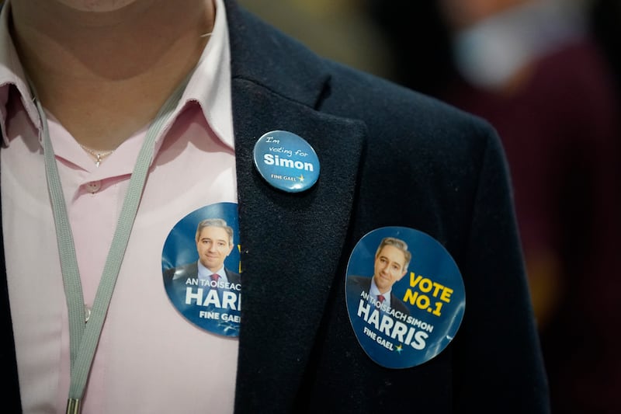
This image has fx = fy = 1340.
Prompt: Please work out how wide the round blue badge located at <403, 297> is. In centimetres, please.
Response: 8.4 centimetres

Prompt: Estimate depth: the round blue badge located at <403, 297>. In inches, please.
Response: 31.4 inches

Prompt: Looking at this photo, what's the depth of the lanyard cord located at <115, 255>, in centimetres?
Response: 74.7 centimetres

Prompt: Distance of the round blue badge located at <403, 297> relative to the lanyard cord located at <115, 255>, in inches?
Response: 6.9 inches

